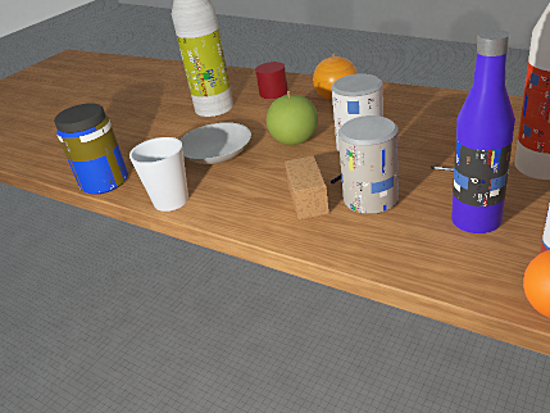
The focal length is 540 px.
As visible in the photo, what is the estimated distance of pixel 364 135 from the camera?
0.655 m

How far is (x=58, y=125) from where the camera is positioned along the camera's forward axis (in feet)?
2.566

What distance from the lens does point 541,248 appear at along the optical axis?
1.968ft

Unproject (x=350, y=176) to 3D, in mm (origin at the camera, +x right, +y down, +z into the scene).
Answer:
(96, -38, 681)

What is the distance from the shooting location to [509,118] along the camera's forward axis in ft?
1.862

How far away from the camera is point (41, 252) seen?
204.9cm

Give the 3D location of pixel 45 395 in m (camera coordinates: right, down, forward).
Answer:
(-0.629, 0.518, 1.492)

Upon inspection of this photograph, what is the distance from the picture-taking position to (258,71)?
103.6 cm

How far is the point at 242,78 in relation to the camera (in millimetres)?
1158

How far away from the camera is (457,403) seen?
4.242 feet

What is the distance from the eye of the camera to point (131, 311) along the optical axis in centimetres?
171.7

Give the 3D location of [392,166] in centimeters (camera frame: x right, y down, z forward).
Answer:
(14.7, -5.0, 67.1)
